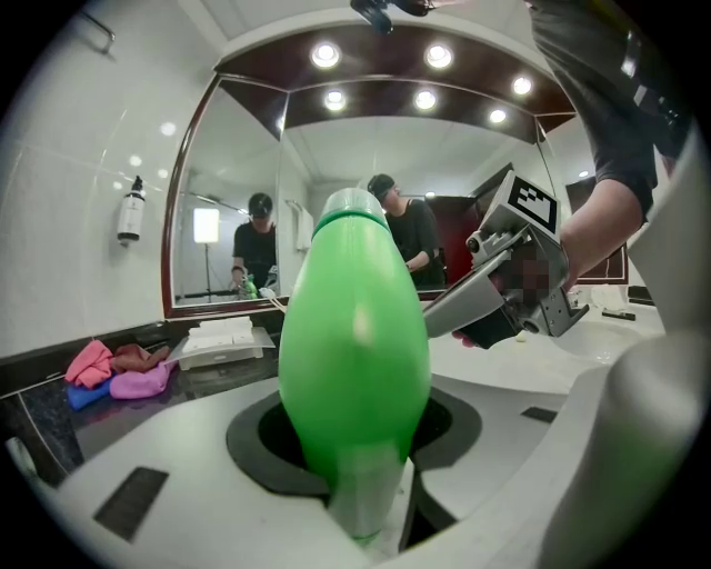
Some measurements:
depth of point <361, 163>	161cm
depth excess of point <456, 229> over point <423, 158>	45cm
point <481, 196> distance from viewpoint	173cm
